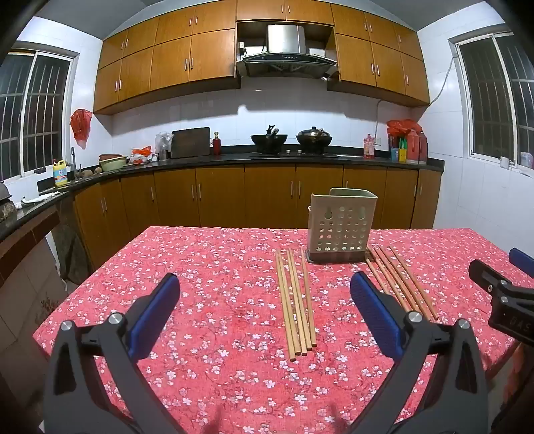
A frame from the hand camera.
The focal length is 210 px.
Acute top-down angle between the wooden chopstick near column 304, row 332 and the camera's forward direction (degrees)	0 degrees
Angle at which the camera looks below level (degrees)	20 degrees
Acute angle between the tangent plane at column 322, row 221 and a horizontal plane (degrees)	88 degrees
